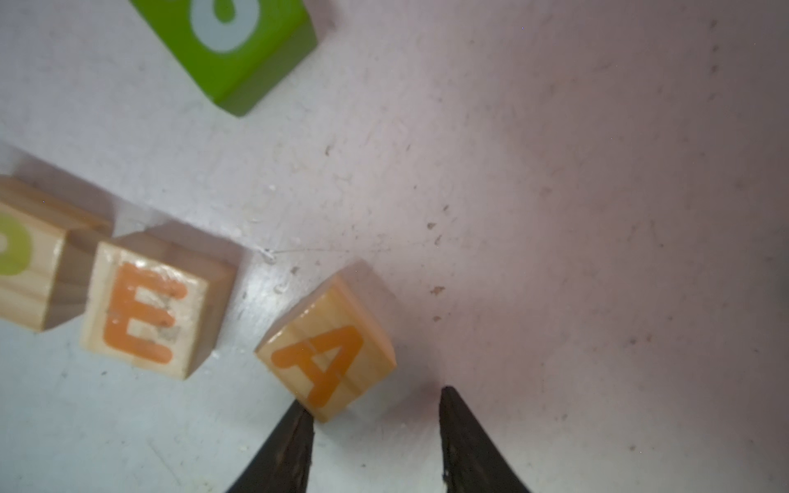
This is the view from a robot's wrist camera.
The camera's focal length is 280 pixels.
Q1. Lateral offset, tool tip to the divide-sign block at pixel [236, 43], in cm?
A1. Should be 3.5 cm left.

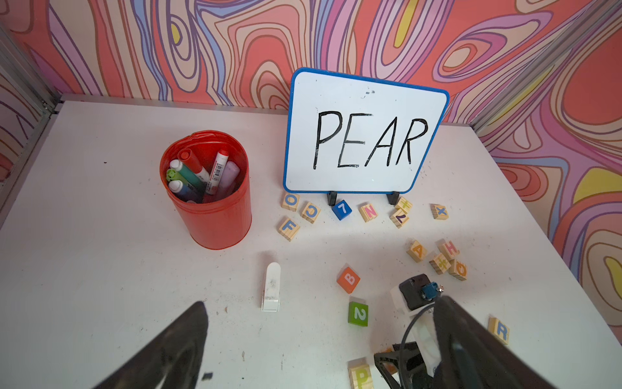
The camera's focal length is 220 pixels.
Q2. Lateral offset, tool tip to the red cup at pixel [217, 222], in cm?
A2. Should be 12.2 cm left.

